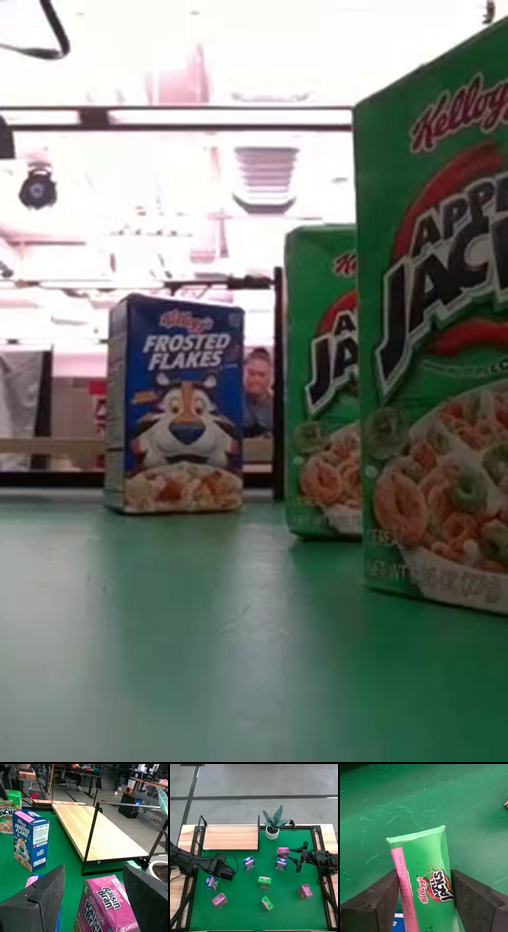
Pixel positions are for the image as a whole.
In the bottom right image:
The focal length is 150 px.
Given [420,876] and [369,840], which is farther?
[369,840]

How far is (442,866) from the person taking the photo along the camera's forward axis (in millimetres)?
94

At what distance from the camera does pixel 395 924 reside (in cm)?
17.5

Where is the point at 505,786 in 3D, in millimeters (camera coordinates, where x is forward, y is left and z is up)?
(217, -111, 85)

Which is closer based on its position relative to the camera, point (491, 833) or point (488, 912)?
point (488, 912)

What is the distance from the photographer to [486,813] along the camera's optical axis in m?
0.217

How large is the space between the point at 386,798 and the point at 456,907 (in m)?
0.180

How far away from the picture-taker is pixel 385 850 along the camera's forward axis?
0.709 ft

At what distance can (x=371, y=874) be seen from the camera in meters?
0.215

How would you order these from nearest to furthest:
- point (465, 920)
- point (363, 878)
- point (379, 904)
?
point (379, 904) → point (465, 920) → point (363, 878)

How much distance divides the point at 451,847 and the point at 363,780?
16.2 cm

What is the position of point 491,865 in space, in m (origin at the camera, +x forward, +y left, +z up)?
(0.216, -0.092, -0.024)

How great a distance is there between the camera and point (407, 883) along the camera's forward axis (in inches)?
3.67

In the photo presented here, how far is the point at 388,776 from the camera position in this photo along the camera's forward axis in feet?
0.713

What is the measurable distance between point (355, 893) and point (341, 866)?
4.5cm

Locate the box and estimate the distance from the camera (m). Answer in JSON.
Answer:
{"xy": [423, 871], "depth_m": 0.092}

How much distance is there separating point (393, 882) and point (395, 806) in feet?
0.515

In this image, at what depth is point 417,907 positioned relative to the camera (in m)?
0.093
